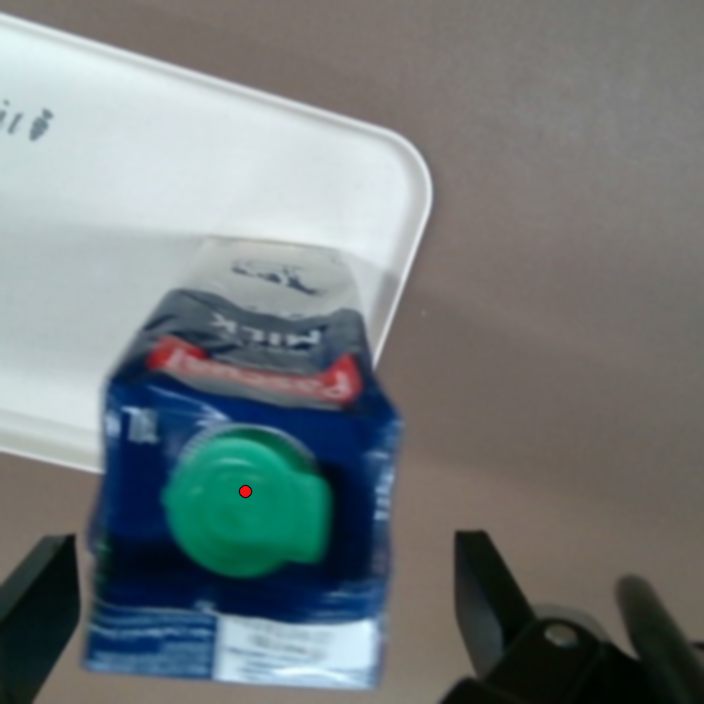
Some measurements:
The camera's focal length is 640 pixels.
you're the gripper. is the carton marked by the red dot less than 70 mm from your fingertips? yes
